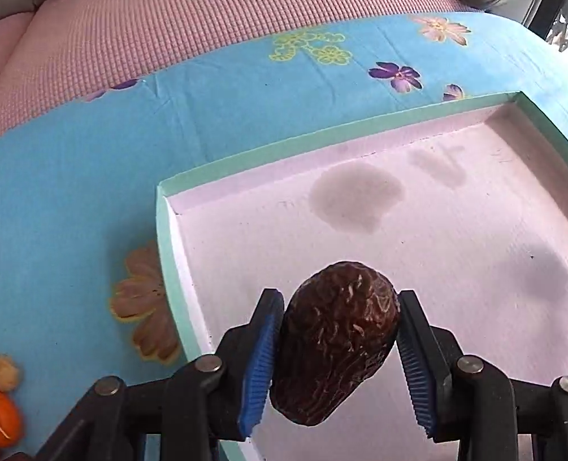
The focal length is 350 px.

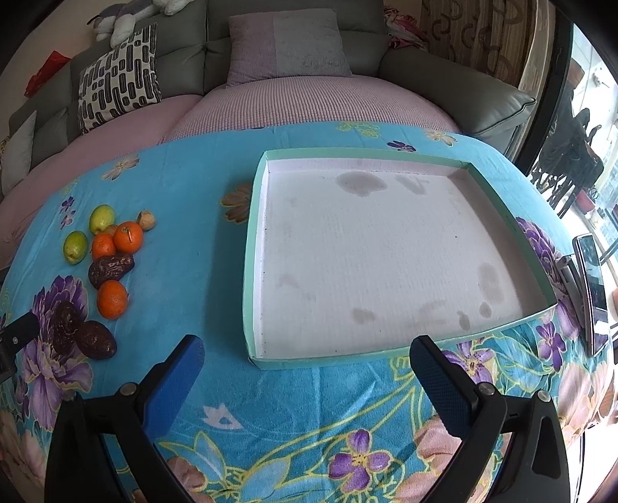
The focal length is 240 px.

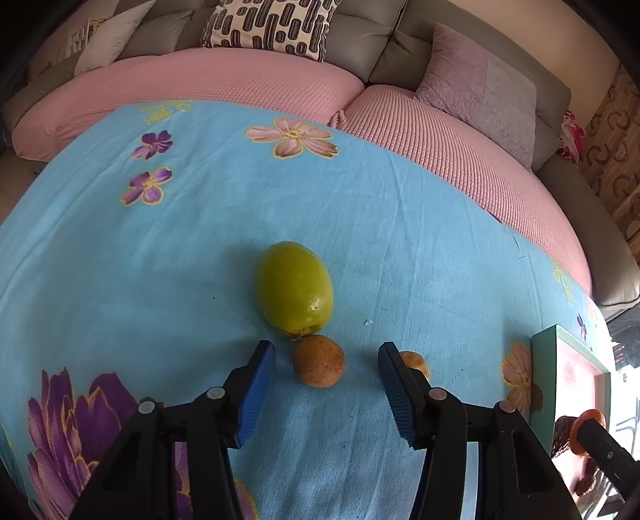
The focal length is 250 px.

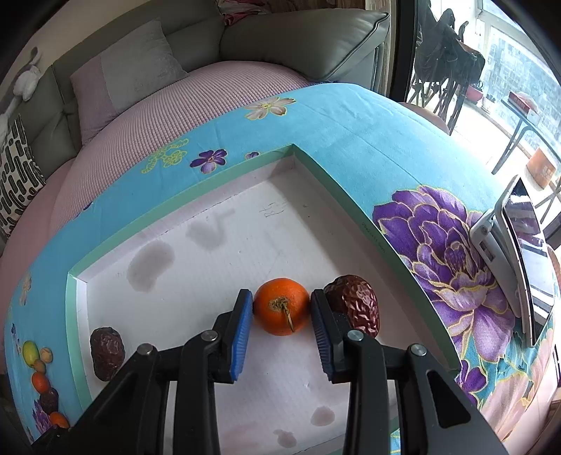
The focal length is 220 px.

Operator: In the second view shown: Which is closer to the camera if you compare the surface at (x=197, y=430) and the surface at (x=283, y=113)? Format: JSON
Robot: {"result": "surface at (x=197, y=430)"}
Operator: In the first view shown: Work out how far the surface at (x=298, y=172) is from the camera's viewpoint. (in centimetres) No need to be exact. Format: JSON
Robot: {"result_cm": 22}
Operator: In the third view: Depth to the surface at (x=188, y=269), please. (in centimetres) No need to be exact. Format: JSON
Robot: {"result_cm": 12}
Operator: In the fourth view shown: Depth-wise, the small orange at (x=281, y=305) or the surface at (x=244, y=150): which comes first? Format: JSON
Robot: {"result": "small orange at (x=281, y=305)"}
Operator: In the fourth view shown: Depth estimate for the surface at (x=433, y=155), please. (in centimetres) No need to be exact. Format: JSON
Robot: {"result_cm": 19}
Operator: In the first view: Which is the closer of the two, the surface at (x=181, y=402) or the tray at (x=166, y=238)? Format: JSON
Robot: {"result": "surface at (x=181, y=402)"}
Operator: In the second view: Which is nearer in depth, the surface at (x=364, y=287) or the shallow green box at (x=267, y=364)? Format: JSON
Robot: {"result": "shallow green box at (x=267, y=364)"}
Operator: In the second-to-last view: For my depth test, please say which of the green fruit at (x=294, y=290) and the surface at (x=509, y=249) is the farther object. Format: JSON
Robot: {"result": "surface at (x=509, y=249)"}
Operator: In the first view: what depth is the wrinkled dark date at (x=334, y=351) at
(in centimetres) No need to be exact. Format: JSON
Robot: {"result_cm": 10}
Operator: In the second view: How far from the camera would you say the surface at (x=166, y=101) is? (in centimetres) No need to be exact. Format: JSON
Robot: {"result_cm": 64}
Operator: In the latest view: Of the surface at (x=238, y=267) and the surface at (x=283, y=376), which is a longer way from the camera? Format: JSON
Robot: {"result": "surface at (x=238, y=267)"}
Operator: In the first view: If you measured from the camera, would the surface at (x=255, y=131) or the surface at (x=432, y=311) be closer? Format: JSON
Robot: {"result": "surface at (x=432, y=311)"}
